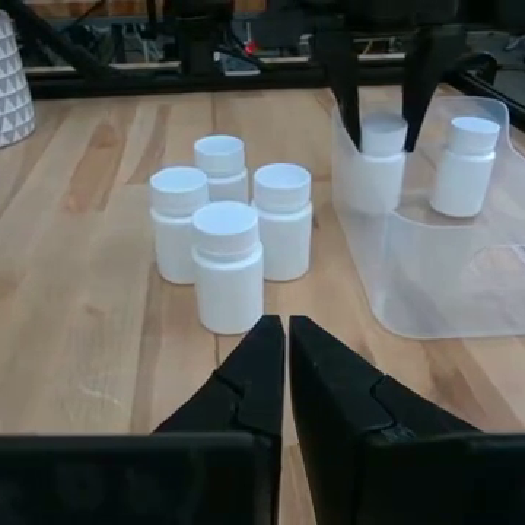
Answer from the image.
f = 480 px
Question: Ignore everything else; how wide is the round cap located at (283,180)? No need to be exact.
Answer: 3 centimetres.

Question: Need to know how long the outer bottle located at (228,247) is before moving on. No need to be exact.
Answer: 8 centimetres.

Question: will need to grip the outer bottle located at (228,247), how wide is it
No need to be exact.
Answer: 4 centimetres.

Question: Does the round cap located at (283,180) or the outer bottle located at (228,247) sit farther from the camera?
Answer: The round cap.

